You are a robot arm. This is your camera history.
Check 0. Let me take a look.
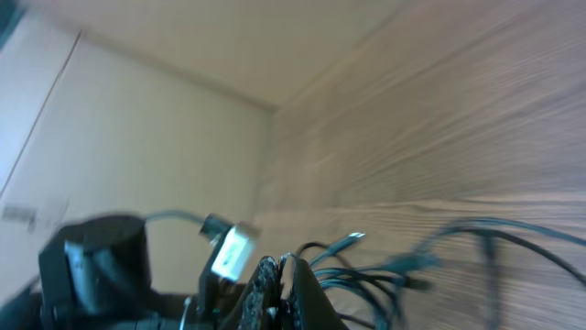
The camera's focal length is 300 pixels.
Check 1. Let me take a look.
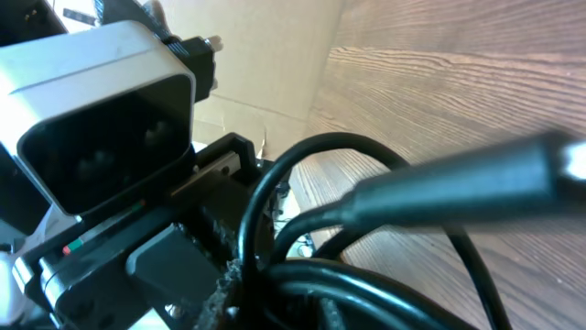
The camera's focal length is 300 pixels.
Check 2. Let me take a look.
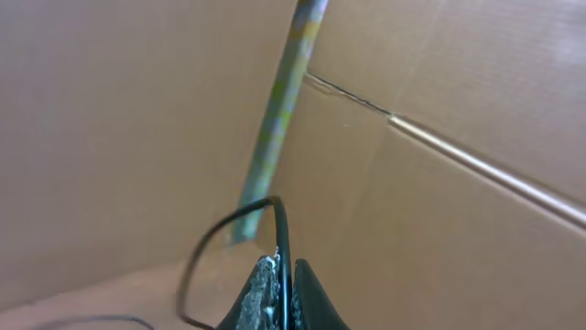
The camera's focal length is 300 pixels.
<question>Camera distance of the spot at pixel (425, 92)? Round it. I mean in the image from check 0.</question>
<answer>about 45 cm</answer>
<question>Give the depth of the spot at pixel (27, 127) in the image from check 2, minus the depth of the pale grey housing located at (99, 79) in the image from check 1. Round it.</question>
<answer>30 cm</answer>
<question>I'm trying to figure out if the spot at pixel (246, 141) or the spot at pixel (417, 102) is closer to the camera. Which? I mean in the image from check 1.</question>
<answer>the spot at pixel (246, 141)</answer>
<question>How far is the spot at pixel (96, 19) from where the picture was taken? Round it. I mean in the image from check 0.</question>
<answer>about 86 cm</answer>
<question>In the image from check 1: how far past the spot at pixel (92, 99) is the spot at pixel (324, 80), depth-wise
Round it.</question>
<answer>about 77 cm</answer>
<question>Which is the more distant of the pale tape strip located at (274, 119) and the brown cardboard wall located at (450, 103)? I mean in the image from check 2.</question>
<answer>the pale tape strip</answer>
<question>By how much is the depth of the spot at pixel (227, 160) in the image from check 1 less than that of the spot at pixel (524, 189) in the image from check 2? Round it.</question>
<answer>17 cm</answer>
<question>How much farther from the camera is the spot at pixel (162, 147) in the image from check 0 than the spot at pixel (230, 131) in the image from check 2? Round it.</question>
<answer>40 cm</answer>
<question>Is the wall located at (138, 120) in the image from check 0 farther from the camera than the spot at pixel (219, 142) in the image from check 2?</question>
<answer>yes</answer>
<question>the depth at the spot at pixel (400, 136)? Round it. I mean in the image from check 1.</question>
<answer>about 45 cm</answer>
